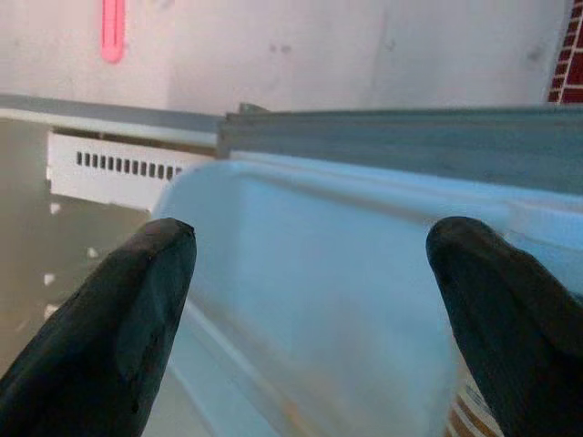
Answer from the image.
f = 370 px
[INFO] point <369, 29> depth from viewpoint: 855 millimetres
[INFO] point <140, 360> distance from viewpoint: 67 millimetres
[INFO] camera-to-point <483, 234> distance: 86 millimetres
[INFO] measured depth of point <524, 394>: 65 millimetres
